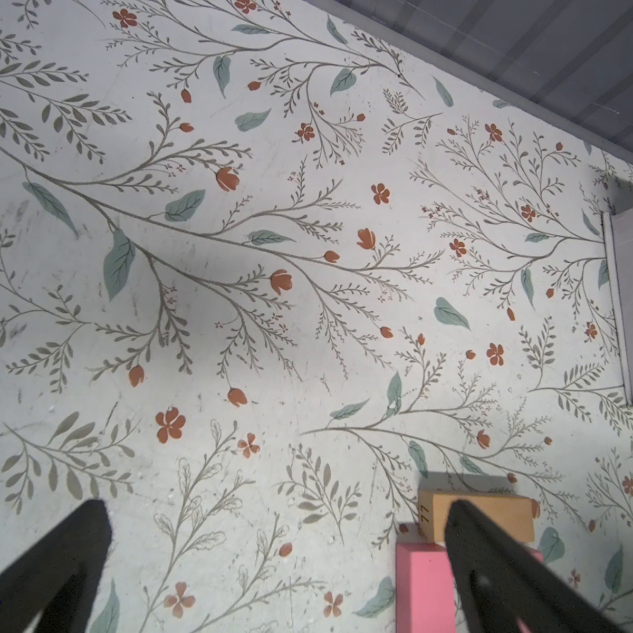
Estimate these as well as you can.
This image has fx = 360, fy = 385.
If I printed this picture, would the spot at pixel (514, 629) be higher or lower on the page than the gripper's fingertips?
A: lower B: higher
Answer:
A: lower
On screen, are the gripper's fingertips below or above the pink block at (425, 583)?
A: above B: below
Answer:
A: above
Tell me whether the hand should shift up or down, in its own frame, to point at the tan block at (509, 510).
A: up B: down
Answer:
B: down
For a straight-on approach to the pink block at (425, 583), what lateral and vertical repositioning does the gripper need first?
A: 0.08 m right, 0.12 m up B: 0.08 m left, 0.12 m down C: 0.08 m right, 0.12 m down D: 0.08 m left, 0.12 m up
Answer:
C: 0.08 m right, 0.12 m down
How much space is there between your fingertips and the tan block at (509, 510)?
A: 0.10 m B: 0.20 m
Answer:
B: 0.20 m
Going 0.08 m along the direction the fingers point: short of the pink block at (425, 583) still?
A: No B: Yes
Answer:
A: No
